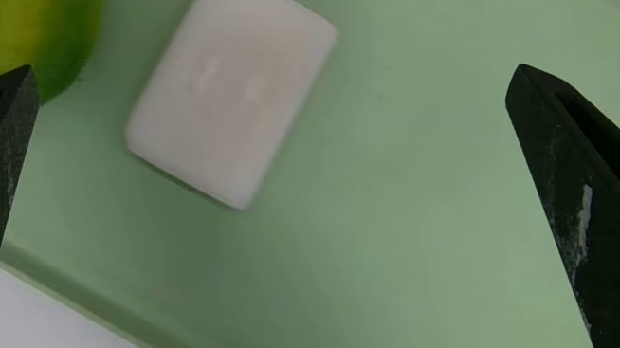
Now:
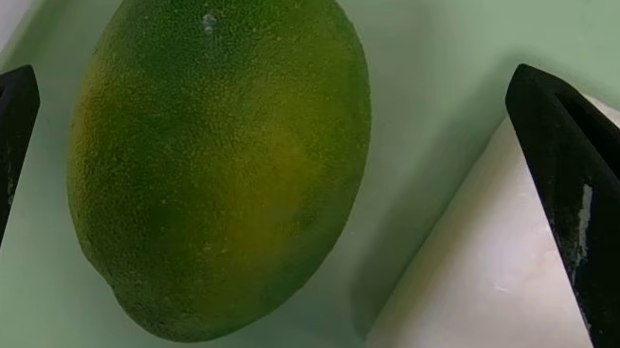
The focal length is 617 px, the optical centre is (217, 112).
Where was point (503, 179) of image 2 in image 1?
[183, 22]
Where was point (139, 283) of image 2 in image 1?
out of view
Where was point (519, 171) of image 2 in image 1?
[190, 15]
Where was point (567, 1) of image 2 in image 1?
out of view
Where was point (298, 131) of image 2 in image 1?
out of view
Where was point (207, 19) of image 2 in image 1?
out of view
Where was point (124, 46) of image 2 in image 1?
out of view
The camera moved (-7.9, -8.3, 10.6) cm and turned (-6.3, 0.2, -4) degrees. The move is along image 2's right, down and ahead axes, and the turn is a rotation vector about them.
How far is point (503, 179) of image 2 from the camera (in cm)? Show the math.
Same point in image 1: (183, 22)
Lens distortion: small
Corrected for the turn = (183, 22) rotated by (6.3, -0.2, 4) degrees = (189, -51)
Disparity in x = 189 - 503 = -314 px
Pixels from centre = 189 - 217 = -28 px
Depth = (focal length * move right - pixels from centre * move ahead) / disparity = (617 * (-7.9) - (-28) * 10.6) / (-314) = (-4874.3 - (-296.8)) / (-314) = -4577.5 / (-314) = 14.6 cm
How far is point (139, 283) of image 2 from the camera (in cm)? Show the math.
Same point in image 1: out of view, so can't triangulate
Depth: about 12.2 cm
